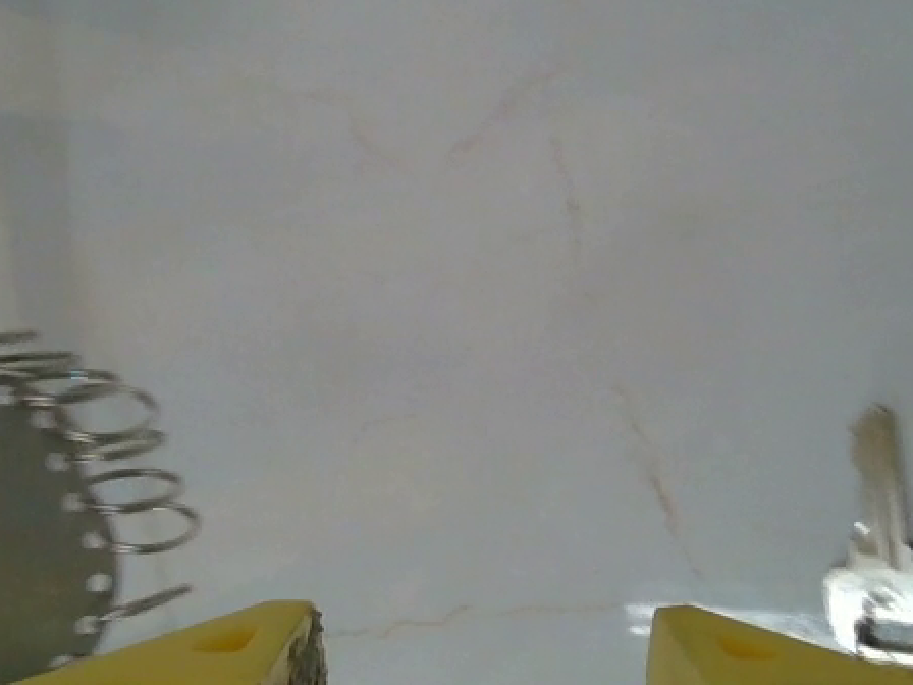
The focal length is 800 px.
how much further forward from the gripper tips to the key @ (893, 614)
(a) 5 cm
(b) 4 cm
a
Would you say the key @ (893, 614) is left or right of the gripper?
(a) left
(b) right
b
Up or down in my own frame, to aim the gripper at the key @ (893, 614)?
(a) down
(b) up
a
